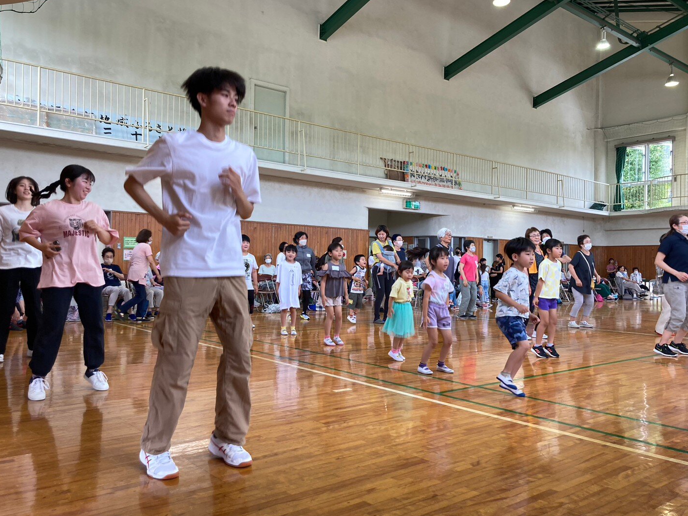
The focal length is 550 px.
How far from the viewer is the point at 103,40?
39.4 feet

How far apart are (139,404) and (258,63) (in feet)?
40.2

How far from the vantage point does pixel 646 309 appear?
14.4m

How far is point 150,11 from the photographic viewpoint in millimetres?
12694

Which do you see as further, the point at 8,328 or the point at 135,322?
the point at 135,322

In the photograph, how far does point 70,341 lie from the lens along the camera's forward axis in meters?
6.92

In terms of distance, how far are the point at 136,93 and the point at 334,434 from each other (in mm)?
11348

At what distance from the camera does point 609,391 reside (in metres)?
4.52

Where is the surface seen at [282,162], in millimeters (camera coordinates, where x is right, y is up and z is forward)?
(-1657, 2569, 14837)

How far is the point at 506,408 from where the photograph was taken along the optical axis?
3952 mm

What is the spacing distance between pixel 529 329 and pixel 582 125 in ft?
64.4

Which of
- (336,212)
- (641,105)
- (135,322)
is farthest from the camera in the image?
(641,105)

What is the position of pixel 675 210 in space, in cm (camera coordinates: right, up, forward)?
(1259, 180, 2079)

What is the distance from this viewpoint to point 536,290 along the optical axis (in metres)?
6.36

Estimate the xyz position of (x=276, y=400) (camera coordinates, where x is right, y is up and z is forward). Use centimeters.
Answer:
(-49, -104, 401)

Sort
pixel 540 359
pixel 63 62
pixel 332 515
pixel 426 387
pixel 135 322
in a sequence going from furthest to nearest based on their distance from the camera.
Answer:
1. pixel 63 62
2. pixel 135 322
3. pixel 540 359
4. pixel 426 387
5. pixel 332 515

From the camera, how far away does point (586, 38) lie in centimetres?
2348

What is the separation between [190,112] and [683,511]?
13.0 metres

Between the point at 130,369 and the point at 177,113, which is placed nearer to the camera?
the point at 130,369

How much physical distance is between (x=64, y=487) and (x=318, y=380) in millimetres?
2599

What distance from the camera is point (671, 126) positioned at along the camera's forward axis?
21678mm

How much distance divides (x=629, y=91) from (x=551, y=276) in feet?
66.6

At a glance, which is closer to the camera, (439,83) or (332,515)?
(332,515)
